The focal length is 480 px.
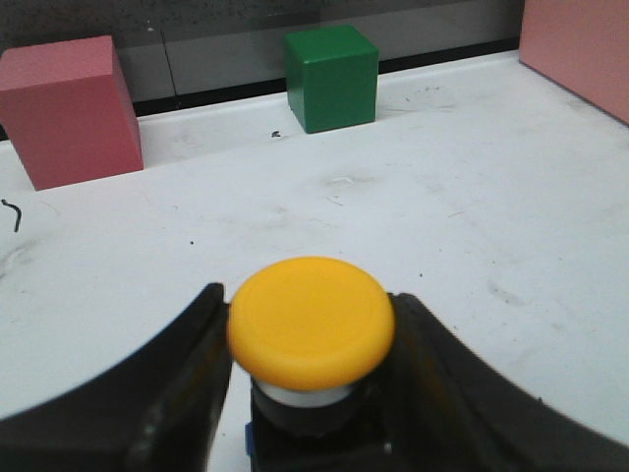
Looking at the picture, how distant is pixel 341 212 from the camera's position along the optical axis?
25.3 cm

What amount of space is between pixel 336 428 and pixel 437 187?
0.595ft

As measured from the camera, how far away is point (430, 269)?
0.720 feet

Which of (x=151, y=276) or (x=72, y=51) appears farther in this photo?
(x=72, y=51)

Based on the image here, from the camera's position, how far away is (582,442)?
0.212ft

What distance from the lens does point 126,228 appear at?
24.9cm

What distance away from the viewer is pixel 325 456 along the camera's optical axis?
11.1cm

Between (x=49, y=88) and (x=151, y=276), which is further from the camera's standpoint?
(x=49, y=88)

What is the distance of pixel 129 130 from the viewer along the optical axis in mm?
273

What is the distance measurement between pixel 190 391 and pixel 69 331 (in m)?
0.142

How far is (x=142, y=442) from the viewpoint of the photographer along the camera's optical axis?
6.3 cm

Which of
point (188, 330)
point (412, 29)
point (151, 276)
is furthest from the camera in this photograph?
point (412, 29)

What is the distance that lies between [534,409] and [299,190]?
8.10 inches

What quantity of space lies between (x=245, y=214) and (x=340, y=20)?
174mm

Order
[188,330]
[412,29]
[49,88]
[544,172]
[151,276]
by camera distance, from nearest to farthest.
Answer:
[188,330], [151,276], [49,88], [544,172], [412,29]

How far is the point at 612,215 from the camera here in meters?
0.243

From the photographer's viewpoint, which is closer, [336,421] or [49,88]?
[336,421]

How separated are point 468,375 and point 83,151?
0.830 feet

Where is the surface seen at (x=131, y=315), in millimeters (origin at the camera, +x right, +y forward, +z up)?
(-78, 206, -43)

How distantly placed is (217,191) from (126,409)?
209 mm

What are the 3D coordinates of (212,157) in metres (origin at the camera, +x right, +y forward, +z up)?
(-0.063, 0.298, 0.035)

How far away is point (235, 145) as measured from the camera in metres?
0.309

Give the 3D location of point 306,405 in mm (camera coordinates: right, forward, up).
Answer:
(-2, 100, -40)
